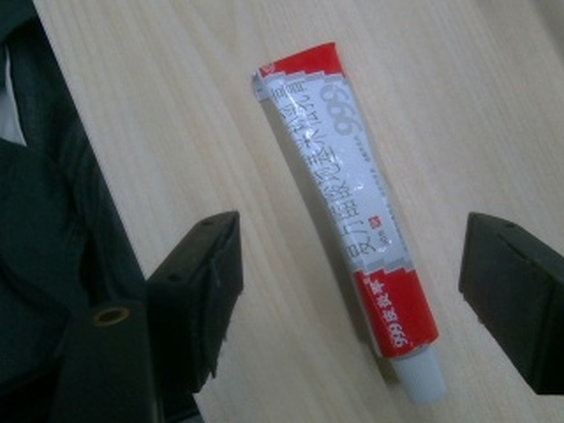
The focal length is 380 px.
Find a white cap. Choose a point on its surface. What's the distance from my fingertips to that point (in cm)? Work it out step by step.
Where the fingertips would meet: pixel (346, 233), depth ≈ 11.2 cm
White cap: pixel (420, 378), depth ≈ 12.3 cm
Forward = object depth − fingertip depth = 12.3 − 11.2 = 1.1 cm
Right of the fingertips ≈ 2.5 cm
Down from the fingertips ≈ 4.7 cm
Straight-line distance = √(forward² + right² + down²) = √(1.1² + 2.5² + 4.7²) = 5.4 cm
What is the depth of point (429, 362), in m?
0.12
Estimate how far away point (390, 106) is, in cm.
14.7
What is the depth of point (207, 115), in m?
0.14
